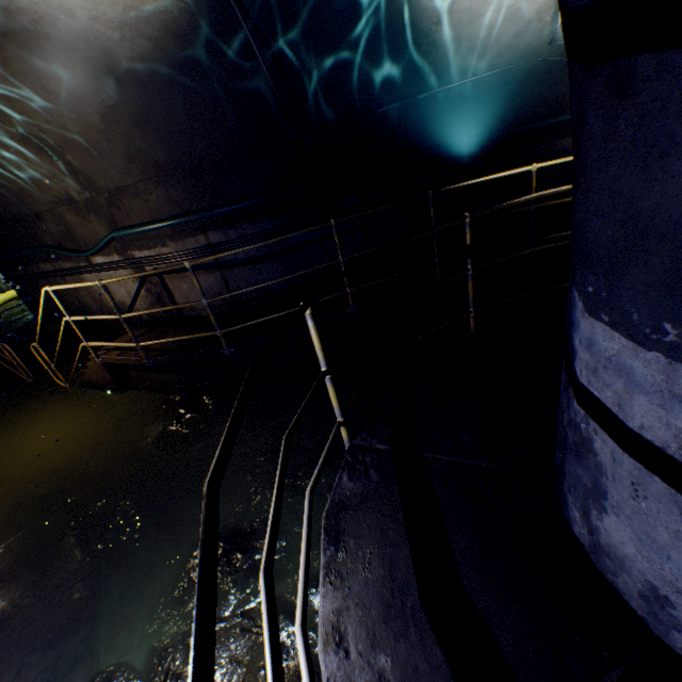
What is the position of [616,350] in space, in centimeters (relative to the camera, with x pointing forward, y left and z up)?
(117, -95, -3)

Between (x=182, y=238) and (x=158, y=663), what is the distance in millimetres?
5077

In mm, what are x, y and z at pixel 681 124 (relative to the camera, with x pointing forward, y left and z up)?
(755, -754, 480)

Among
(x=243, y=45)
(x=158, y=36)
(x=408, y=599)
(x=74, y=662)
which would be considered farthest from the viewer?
(x=243, y=45)

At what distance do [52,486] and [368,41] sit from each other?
23.6ft

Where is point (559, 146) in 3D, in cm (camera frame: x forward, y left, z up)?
(546, -350, 311)

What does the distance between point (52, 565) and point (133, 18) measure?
5.45 meters

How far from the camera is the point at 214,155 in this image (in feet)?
15.5

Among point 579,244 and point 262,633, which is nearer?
point 579,244

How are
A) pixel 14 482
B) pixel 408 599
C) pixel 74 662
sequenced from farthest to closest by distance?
pixel 14 482
pixel 74 662
pixel 408 599

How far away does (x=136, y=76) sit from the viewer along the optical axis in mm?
3850

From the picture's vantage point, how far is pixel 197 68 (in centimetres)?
395

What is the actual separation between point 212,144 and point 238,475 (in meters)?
4.34

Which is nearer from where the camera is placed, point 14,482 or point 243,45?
point 243,45

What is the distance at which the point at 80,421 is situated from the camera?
5891 mm

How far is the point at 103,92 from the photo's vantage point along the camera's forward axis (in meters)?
3.98

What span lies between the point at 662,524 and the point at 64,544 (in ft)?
16.1

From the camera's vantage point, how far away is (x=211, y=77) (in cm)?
407

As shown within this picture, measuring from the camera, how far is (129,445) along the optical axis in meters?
4.98

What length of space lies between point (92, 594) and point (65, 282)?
6737 millimetres

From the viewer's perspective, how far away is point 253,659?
7.22 feet

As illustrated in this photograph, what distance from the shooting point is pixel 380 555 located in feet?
6.32

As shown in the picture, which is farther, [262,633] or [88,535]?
[88,535]
